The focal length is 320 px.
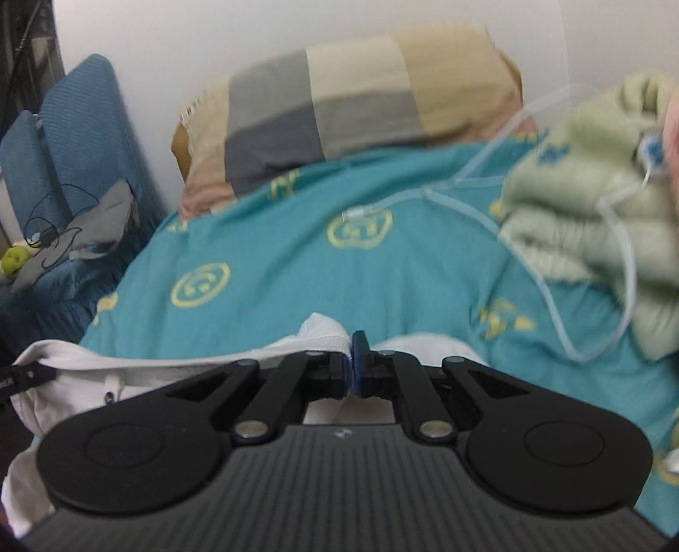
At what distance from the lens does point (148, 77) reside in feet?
2.185

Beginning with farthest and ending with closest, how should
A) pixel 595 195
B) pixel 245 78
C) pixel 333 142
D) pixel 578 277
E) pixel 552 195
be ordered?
pixel 245 78, pixel 333 142, pixel 552 195, pixel 578 277, pixel 595 195

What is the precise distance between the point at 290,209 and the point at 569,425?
38.4cm

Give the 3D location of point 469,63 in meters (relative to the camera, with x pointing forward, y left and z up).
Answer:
(0.499, -0.244, 0.394)

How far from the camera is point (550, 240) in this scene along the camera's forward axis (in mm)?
261

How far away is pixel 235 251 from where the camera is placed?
0.360 metres

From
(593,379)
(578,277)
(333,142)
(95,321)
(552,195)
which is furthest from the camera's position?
(333,142)

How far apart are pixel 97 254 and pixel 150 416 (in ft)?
2.377

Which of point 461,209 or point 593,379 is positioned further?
point 461,209

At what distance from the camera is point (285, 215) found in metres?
0.389

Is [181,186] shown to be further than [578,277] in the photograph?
Yes

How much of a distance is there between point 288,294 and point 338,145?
301mm

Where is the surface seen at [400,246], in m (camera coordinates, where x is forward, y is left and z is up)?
(0.295, -0.052, 0.016)

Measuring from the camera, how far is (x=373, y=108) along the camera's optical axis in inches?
19.22

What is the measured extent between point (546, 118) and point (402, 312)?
85.4cm

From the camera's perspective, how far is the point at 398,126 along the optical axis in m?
0.484

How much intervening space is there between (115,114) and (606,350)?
3.820 ft

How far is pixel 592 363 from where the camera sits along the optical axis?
16.5 centimetres

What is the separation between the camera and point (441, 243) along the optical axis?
28.5 centimetres

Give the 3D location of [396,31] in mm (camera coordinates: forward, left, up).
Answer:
(538, -109, 496)

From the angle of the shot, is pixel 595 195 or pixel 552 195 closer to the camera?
pixel 595 195

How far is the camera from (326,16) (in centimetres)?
59.4

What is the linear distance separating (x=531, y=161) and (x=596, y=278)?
144mm
